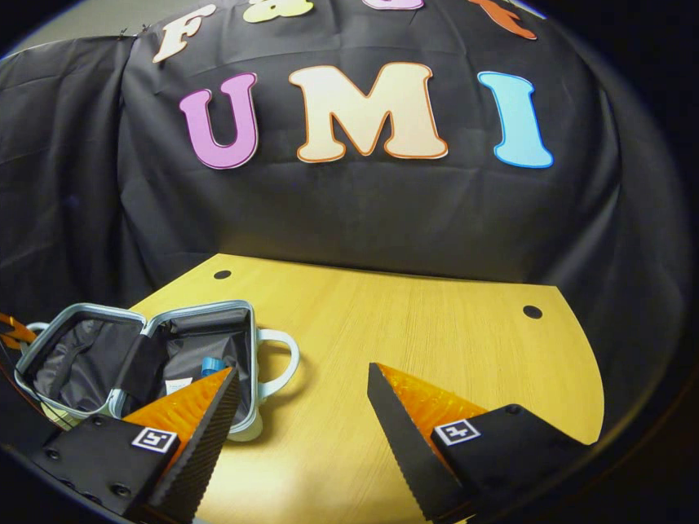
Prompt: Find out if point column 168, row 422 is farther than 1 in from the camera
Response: yes

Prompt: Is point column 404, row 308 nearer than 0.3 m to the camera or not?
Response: no

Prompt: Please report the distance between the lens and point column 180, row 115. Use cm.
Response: The depth is 63.5 cm.

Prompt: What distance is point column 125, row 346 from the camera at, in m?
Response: 0.335 m from the camera.

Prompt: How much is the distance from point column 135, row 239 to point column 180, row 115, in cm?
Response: ~72.4 cm

